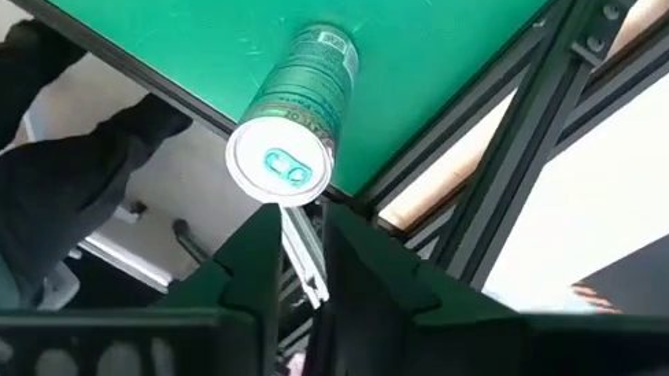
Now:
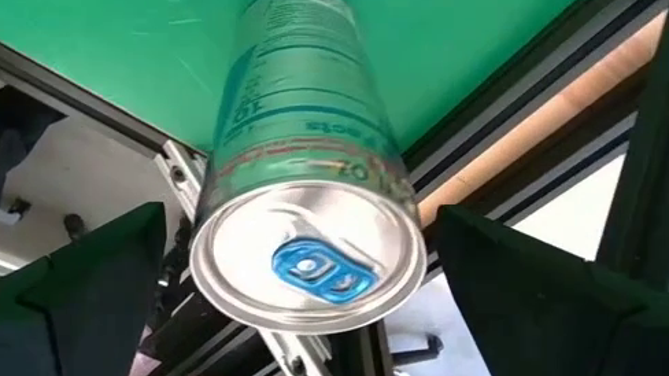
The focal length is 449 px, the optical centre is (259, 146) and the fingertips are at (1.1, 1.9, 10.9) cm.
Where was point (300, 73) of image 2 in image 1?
[294, 78]
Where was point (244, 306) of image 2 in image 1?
[253, 184]
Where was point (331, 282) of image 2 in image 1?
[291, 170]
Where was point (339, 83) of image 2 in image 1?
[311, 83]
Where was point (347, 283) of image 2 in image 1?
[299, 177]
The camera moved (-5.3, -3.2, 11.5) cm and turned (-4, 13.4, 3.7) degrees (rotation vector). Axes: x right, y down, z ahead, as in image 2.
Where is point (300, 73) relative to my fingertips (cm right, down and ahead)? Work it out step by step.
Same point in image 1: (294, 78)
Lens distortion: small
With the camera's turn undone = (294, 78) rotated by (4, -13.4, -3.7) degrees = (182, 46)
Parallax in x = 182 - 300 = -118 px
Pixels from centre = 182 - 259 = -77 px
Depth = (focal length * move right - pixels from centre * move ahead) / parallax = (449 * (-5.3) - (-77) * 11.5) / (-118) = (-2379.7 - (-885.5)) / (-118) = -1494.2 / (-118) = 12.7 cm
Right of the camera = (x - centre x) * depth / focal length = (300 - 259) * 12.7 / 449 = 1.2 cm
Down from the camera = (y - centre y) * depth / focal length = (73 - 146) * 12.7 / 449 = -2.1 cm
Offset = (right, down, depth) - fingertips = (1.2, -2.1, 12.7) - (1.1, 1.9, 10.9) = (0.1, -4.0, 1.8) cm
Is that point where the fingertips would close? no
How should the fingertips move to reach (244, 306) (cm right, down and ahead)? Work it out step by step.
Same point in image 1: (253, 184)
Lens distortion: small
With the camera's turn undone = (253, 184) rotated by (4, -13.4, -3.7) degrees = (147, 157)
Parallax in y = 157 - 306 = -149 px
Pixels from centre = 157 - 146 = 11 px
Depth = (focal length * move down - pixels from centre * move ahead) / parallax = (449 * (-3.2) - 11 * 11.5) / (-149) = (-1436.8 - 126.5) / (-149) = -1563.3 / (-149) = 10.5 cm
Right of the camera = (x - centre x) * depth / focal length = (244 - 259) * 10.5 / 449 = -0.4 cm
Down from the camera = (y - centre y) * depth / focal length = (306 - 146) * 10.5 / 449 = 3.7 cm
Offset = (right, down, depth) - fingertips = (-0.4, 3.7, 10.5) - (1.1, 1.9, 10.9) = (-1.5, 1.8, -0.4) cm
Is that point where the fingertips would close? maybe
